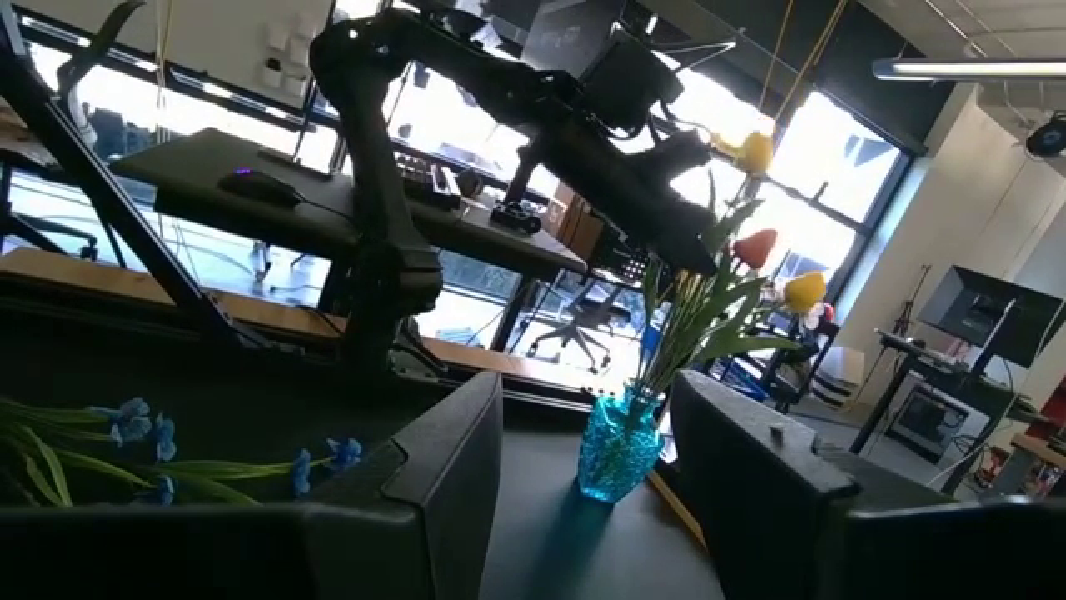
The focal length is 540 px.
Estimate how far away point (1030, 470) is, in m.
2.448
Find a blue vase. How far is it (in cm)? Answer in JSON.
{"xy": [623, 440], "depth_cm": 54.6}
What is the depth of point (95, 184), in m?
0.450
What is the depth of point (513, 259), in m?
1.041
